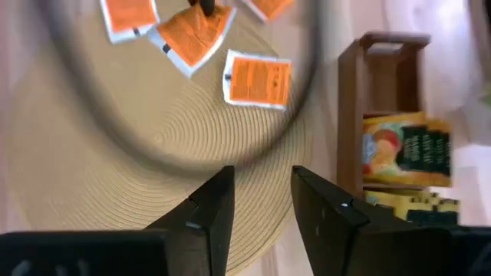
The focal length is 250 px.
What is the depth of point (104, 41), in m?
0.313
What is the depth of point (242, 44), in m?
0.319
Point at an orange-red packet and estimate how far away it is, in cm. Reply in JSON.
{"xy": [130, 14], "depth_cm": 31.4}
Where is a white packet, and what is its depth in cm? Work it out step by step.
Pixel: (263, 91)
Edge pixels: (222, 75), (289, 86)
Span in the image = √((289 − 222)² + (86 − 75)²) = 68 px
Physical span ≈ 8.4 cm
Depth = focal length × physical span / span in the image = 250 × 8.4 / 68 = 30.9 cm
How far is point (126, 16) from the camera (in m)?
0.314
